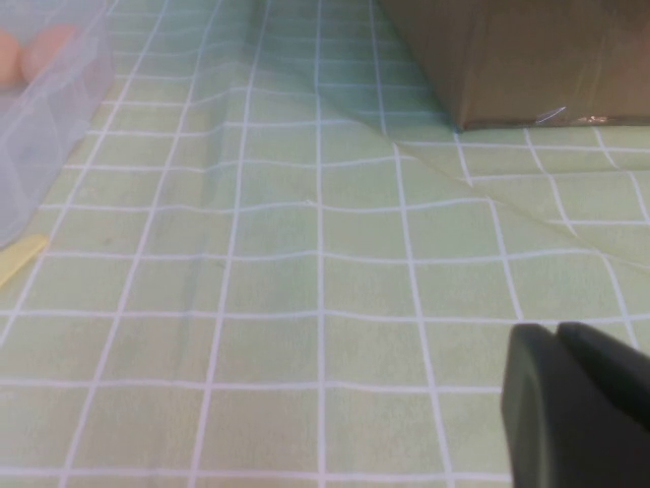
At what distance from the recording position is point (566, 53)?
36.9cm

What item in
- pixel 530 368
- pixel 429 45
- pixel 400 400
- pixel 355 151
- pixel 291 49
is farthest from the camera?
pixel 291 49

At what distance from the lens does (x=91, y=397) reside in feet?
0.82

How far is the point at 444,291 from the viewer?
0.29 m

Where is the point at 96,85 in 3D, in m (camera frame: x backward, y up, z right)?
(-0.392, 0.105, -0.139)

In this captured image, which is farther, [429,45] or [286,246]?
[429,45]

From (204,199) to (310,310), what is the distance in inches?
4.03

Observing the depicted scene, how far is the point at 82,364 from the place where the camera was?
10.32 inches

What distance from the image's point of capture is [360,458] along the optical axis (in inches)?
9.08

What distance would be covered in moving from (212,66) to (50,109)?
0.521 ft

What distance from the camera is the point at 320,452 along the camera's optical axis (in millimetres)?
232

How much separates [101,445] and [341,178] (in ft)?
0.64

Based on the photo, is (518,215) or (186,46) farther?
(186,46)

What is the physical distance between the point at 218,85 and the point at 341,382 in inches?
10.26

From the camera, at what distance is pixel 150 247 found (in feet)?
1.03

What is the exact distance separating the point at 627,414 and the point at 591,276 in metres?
0.23

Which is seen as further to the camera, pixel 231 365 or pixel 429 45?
pixel 429 45

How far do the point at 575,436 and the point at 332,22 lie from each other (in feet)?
1.64

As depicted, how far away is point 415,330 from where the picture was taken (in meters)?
0.28

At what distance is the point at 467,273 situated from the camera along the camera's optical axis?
0.989 ft

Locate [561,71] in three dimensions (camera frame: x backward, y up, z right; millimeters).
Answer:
(-377, 109, 149)

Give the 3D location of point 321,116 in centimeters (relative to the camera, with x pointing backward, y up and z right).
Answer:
(-40.1, 8.8, 0.3)

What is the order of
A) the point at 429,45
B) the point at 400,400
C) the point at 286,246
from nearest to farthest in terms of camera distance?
the point at 400,400
the point at 286,246
the point at 429,45
